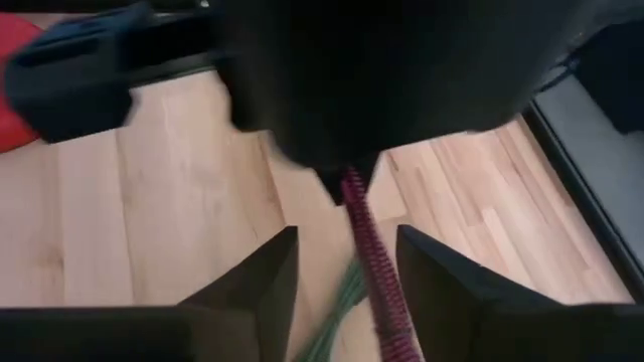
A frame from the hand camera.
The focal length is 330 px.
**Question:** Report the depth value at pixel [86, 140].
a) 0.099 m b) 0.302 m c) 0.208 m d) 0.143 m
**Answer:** b)

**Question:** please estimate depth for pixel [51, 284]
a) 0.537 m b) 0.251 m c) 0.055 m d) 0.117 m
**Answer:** b)

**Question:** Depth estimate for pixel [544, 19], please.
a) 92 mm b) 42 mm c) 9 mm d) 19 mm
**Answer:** b)

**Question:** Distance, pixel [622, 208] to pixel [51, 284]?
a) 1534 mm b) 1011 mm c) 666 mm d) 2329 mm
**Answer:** c)

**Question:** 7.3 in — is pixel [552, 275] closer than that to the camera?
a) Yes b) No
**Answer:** b)

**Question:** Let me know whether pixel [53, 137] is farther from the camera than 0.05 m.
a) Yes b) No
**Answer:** a)

